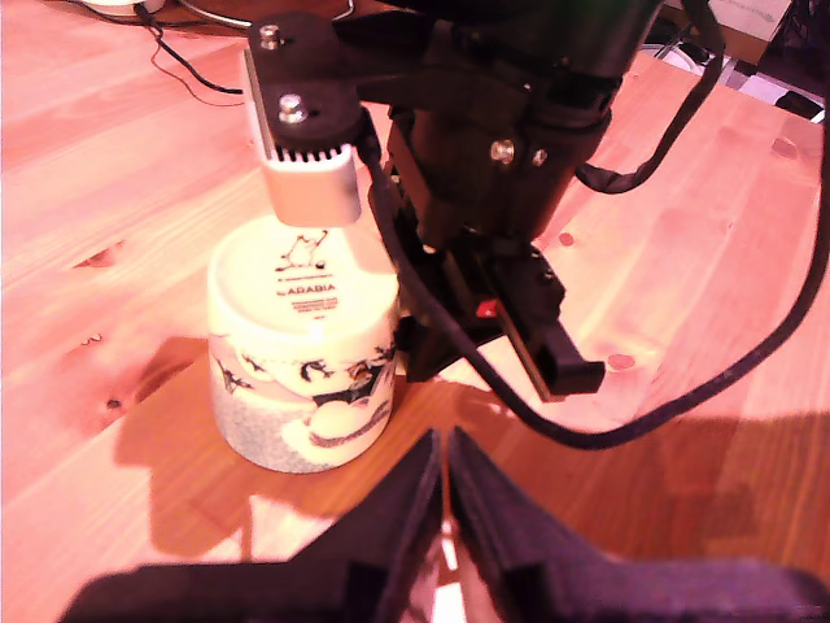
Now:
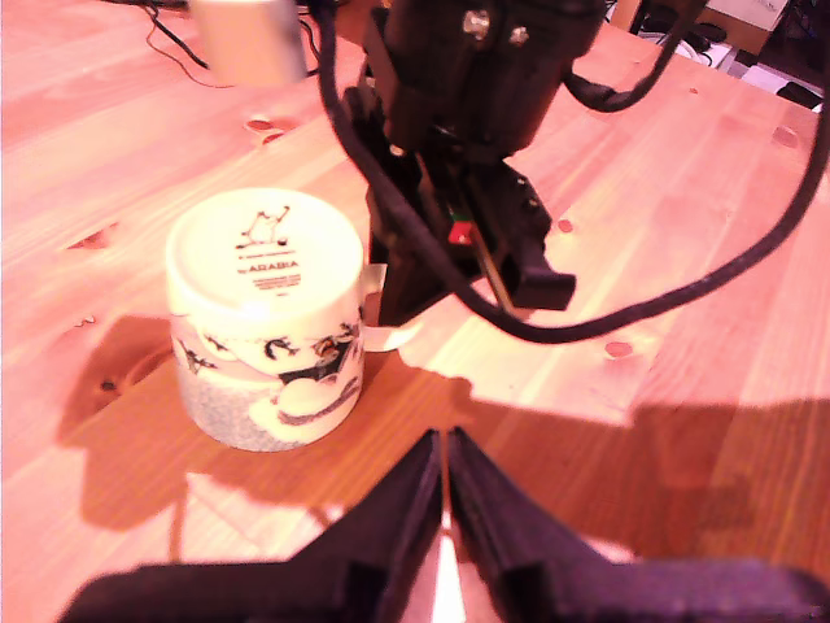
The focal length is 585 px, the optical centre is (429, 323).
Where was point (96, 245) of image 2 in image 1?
[102, 264]
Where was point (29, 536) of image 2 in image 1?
[36, 554]
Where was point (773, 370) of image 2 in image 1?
[776, 381]
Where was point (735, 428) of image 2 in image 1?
[738, 441]
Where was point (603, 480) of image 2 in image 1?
[607, 494]
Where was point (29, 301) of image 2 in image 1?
[36, 320]
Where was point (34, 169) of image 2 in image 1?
[41, 189]
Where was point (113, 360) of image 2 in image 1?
[118, 378]
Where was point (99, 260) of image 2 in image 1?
[104, 278]
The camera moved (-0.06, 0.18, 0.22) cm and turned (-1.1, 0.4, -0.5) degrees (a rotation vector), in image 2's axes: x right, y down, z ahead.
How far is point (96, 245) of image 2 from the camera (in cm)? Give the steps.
Same point in image 1: (102, 264)
Lens distortion: small
With the camera's turn undone = (102, 264) rotated by (1.1, -0.4, 0.5) degrees = (96, 249)
Shift in y = 249 - 245 = 4 px, too small to triangulate
Estimated depth ~ 31.2 cm
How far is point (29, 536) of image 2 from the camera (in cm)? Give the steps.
Same point in image 1: (36, 554)
Lens distortion: small
With the camera's turn undone = (36, 554) rotated by (1.1, -0.4, 0.5) degrees = (31, 539)
Shift in y = 539 - 536 = 3 px, too small to triangulate
Estimated depth ~ 21.5 cm
